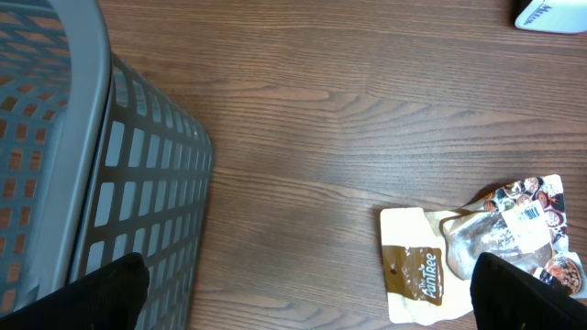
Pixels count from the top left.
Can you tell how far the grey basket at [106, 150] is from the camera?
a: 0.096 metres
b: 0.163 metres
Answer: b
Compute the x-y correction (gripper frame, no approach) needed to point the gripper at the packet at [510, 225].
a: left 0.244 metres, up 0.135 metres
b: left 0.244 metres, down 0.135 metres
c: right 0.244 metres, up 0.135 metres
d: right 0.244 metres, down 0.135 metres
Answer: d
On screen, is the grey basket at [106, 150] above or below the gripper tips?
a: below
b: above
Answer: b
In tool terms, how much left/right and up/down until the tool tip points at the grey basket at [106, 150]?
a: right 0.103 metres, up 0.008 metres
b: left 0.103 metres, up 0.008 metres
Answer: b
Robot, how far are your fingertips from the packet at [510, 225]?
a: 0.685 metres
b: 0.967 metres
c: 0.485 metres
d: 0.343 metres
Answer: d
